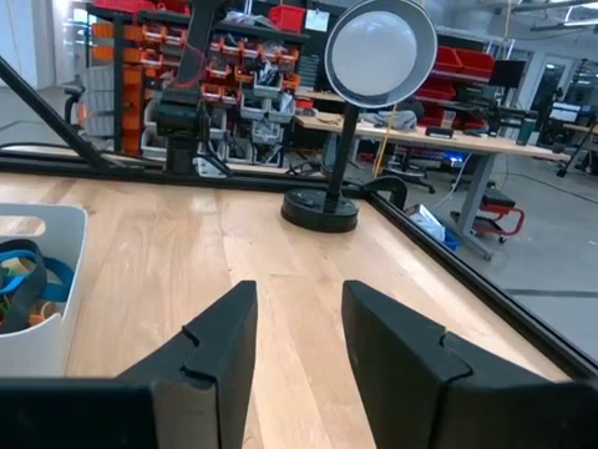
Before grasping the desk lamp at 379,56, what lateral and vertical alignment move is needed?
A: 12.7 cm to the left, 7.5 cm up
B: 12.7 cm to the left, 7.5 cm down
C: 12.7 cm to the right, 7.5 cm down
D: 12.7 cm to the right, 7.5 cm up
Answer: D
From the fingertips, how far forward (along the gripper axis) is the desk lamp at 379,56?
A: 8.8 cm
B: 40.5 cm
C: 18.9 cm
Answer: B
